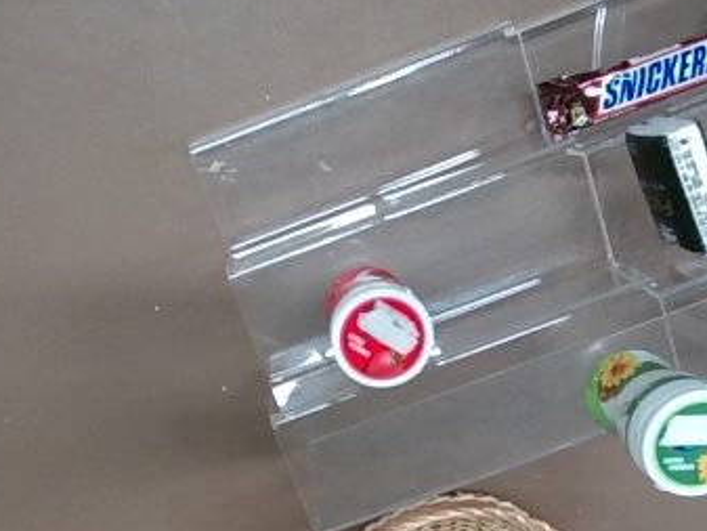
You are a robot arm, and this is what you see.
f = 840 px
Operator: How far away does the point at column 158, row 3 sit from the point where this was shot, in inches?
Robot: 21.7 in.
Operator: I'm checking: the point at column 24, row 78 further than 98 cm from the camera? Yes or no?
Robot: No.
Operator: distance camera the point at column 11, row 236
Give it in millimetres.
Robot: 573 mm.
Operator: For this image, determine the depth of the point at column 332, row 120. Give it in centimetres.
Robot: 56.5 cm.
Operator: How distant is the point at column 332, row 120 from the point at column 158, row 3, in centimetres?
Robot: 13.5 cm.
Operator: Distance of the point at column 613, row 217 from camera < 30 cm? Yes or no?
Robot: No.
